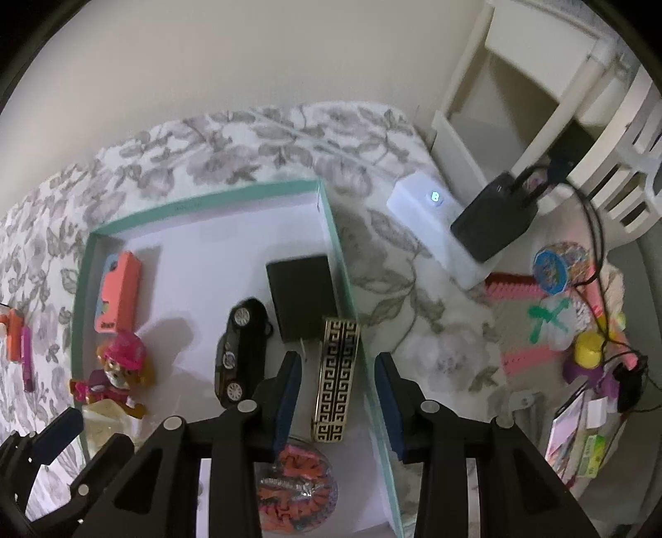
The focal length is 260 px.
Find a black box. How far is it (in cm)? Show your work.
Pixel: (304, 295)
Edge pixels: (296, 258), (311, 340)
Apparent size = √((311 − 296)² + (340 − 258)²) = 83 px
Actual size ≈ 5.4 cm
Depth = focal length × actual size ÷ apparent size = 260 × 5.4 ÷ 83 = 16.9 cm
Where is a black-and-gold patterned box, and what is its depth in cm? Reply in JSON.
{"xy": [335, 379], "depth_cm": 14.3}
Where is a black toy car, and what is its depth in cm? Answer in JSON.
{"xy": [240, 351], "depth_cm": 13.8}
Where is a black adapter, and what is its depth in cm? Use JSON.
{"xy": [495, 221], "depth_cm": 15.2}
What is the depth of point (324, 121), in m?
0.277
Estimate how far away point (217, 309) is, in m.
0.177
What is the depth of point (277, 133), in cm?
25.7
